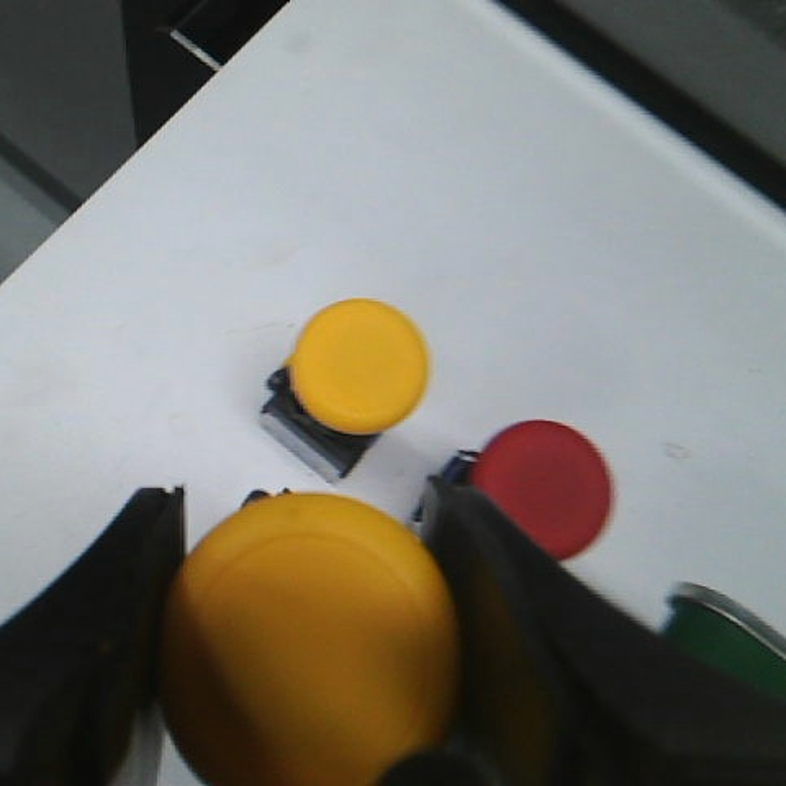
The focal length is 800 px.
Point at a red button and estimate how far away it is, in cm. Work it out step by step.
Location: (541, 470)
Opposite edges: (499, 433), (602, 528)
Size in pixels = √((602 - 499)² + (528 - 433)²) = 140 px
True size ≈ 3.5 cm
Distance from the camera = focal length · true size / size in pixels = 800 · 3.5 / 140 = 20.0 cm
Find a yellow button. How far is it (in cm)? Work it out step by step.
Location: (311, 650)
Opposite edges: (164, 639), (457, 639)
Size in pixels = 457 - 164 = 293 px
True size ≈ 3.7 cm
Distance from the camera = focal length · true size / size in pixels = 800 · 3.7 / 293 = 10.1 cm
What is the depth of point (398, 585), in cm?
10.3
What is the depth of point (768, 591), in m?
0.287
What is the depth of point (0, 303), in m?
0.285
